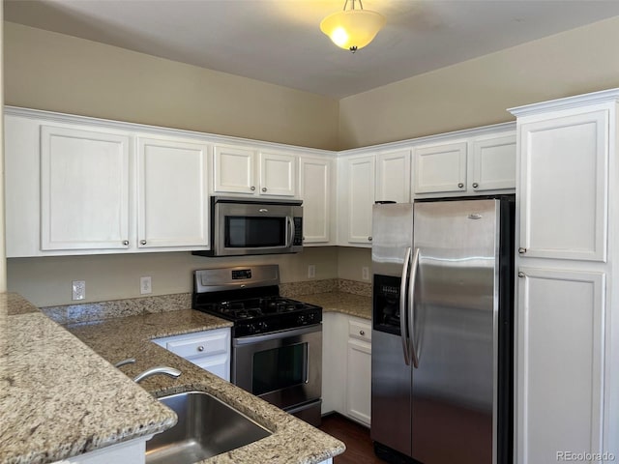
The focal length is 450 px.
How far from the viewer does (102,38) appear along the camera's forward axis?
288 centimetres

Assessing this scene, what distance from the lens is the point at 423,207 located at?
2.63m

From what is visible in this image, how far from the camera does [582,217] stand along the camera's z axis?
2.15 m

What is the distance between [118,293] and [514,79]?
9.99 ft

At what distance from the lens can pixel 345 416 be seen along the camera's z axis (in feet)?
11.2

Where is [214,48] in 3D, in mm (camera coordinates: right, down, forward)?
(-645, -1242, 3037)

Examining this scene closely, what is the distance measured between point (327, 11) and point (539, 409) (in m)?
2.39

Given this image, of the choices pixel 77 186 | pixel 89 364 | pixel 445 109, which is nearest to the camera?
pixel 89 364

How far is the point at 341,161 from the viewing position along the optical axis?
12.5 feet

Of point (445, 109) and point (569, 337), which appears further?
point (445, 109)

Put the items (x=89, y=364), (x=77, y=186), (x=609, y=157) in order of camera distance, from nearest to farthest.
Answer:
(x=89, y=364), (x=609, y=157), (x=77, y=186)

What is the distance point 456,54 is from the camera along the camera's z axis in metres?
3.15

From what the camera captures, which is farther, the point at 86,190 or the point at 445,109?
the point at 445,109

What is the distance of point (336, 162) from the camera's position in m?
3.84

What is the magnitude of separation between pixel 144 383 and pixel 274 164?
209cm

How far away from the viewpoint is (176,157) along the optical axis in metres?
2.94

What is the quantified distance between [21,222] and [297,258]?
2171 millimetres

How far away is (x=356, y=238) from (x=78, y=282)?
2042mm

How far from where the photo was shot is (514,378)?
7.96 feet

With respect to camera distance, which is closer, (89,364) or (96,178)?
(89,364)

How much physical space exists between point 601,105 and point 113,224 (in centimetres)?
267

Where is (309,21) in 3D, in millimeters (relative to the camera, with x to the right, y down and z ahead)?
(3, -1214, 2588)

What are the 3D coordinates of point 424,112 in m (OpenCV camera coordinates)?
(0.92, -0.96, 3.59)
